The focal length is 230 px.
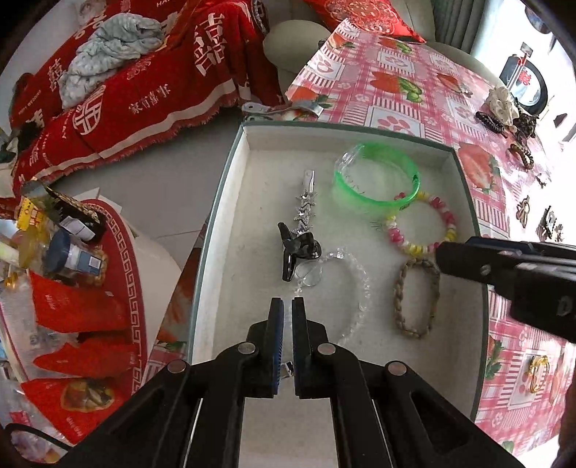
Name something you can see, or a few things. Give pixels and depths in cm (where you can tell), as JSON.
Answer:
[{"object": "pink-yellow bead bracelet", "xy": [425, 223]}, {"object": "cluttered red stool", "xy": [123, 252], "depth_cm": 41.2}, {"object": "red-draped sofa", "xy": [141, 88], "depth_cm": 64.7}, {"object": "green bangle", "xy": [378, 175]}, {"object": "white box", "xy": [228, 186], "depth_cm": 17.1}, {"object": "silver star clip", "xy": [305, 204], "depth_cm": 17.7}]

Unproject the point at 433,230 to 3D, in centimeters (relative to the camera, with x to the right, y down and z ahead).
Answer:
(12.8, -0.5, 16.8)

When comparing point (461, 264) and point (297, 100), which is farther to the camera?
point (297, 100)

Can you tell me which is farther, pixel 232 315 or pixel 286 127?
pixel 286 127

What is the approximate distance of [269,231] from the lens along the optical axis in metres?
0.18

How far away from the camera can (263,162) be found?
20.4cm

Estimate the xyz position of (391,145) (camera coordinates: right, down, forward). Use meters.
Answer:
(0.097, -0.084, 0.185)

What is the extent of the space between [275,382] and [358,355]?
0.10 meters

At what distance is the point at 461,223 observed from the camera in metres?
0.16

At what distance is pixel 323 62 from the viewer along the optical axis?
0.939 ft

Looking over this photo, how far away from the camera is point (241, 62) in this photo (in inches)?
25.53

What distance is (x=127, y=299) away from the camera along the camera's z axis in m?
0.37

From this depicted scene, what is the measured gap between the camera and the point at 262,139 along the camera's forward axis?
198mm

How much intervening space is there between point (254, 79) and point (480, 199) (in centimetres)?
84.9

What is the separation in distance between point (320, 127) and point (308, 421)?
0.783ft

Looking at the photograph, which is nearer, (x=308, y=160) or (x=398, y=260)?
(x=398, y=260)

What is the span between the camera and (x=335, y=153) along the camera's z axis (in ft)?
0.66

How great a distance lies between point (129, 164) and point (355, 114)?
1.22m
